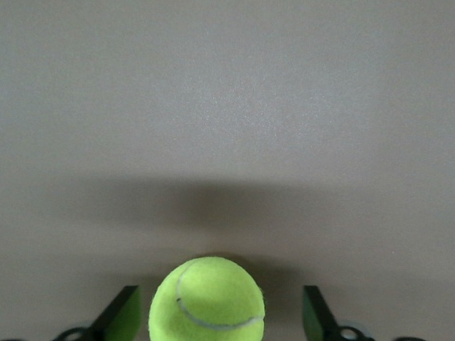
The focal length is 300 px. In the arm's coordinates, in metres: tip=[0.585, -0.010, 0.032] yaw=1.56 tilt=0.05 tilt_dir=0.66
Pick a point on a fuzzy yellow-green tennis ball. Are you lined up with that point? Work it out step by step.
Fuzzy yellow-green tennis ball: pixel (206, 310)
Going straight down, the gripper lands at: (221, 293)
Error right in the image ≈ -0.007 m
Error up in the image ≈ -0.001 m
Image right, in the arm's axes = (cos(yaw), sin(yaw)) = (cos(1.56), sin(1.56)) = (0.011, 1.000)
Image up, in the arm's axes = (-sin(yaw), cos(yaw)) = (-1.000, 0.011)
Move = error right * image right + error up * image up = -0.007 * (0.011, 1.000) + (-0.001) * (-1.000, 0.011) = (0.001, -0.007) m
Target = tip + move = (0.585, -0.010) + (0.001, -0.007) = (0.586, -0.017) m
Distance to move = sqrt(0.001^2 + (-0.007)^2) = 0.007 m
Lined up (within 0.02 m)? 0.007 < 0.02, so yes
